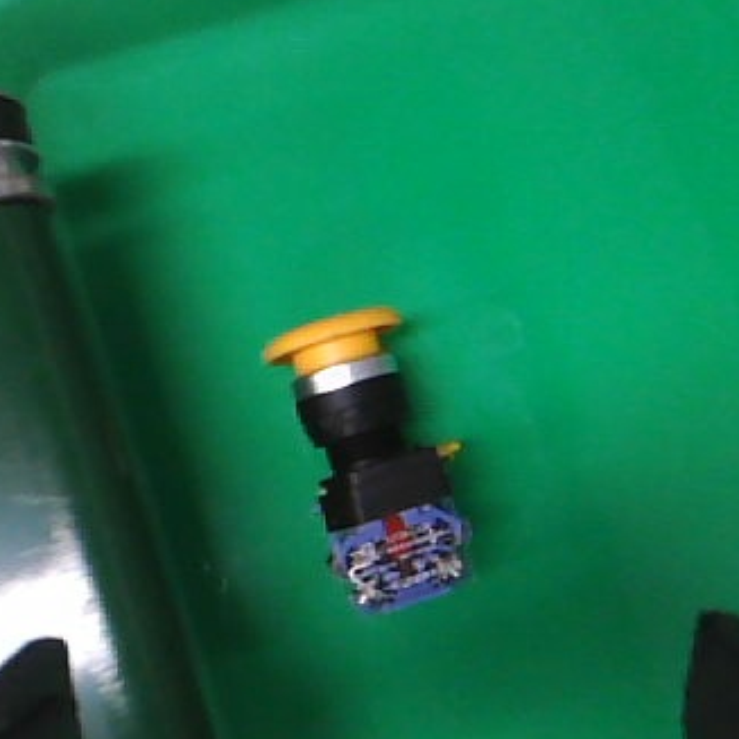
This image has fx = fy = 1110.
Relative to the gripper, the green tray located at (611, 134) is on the right.
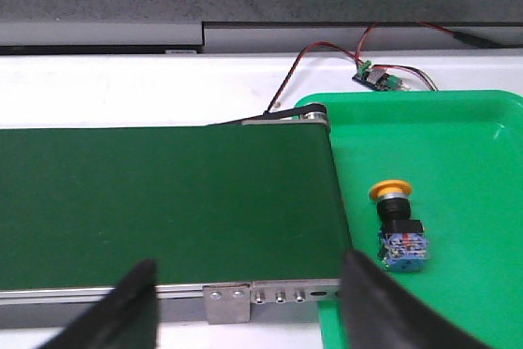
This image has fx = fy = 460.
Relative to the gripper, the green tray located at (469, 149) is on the right.
